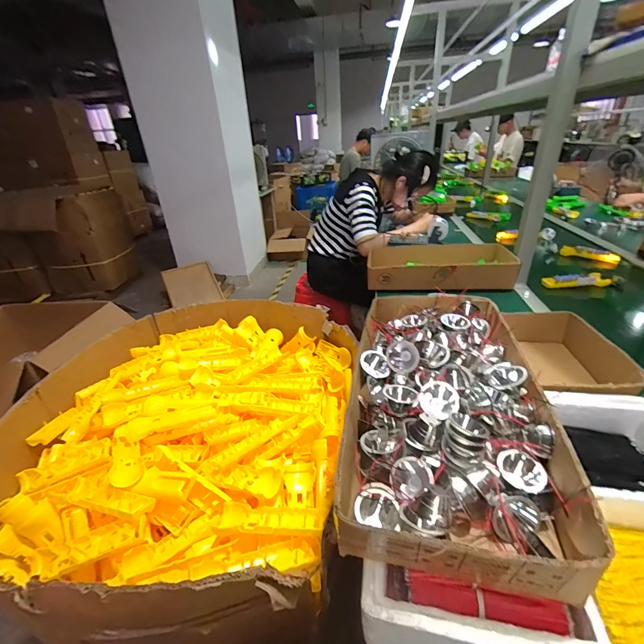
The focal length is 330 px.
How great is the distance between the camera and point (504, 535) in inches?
12.00

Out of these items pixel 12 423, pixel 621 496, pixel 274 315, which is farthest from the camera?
pixel 274 315

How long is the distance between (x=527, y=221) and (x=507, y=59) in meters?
1.74

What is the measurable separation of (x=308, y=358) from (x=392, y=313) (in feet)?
0.86

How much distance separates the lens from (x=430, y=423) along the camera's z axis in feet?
1.22

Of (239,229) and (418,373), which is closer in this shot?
(418,373)

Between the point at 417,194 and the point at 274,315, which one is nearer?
the point at 274,315

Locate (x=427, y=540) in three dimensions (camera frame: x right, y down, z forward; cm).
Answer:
(8.5, 17.7, 26.5)

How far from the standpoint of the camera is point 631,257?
3.579ft

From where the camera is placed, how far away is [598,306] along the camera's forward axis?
40.87 inches

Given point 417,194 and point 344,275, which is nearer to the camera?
point 417,194

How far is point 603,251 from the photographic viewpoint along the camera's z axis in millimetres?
1084

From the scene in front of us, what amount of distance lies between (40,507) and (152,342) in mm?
431

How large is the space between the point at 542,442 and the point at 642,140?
1825 millimetres

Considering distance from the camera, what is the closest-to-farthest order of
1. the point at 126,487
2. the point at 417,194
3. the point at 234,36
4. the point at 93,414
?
the point at 126,487
the point at 93,414
the point at 417,194
the point at 234,36

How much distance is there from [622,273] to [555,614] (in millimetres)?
1069

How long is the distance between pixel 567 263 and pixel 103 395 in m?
1.42

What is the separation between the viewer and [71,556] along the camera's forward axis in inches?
17.19

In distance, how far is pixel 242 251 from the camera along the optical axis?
2.53 m

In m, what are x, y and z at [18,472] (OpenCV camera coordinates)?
(-0.512, 0.253, 0.553)

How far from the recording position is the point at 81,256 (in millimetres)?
2075

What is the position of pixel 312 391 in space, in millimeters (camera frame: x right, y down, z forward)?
(-20, 146, 696)

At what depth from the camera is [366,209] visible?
1.30m
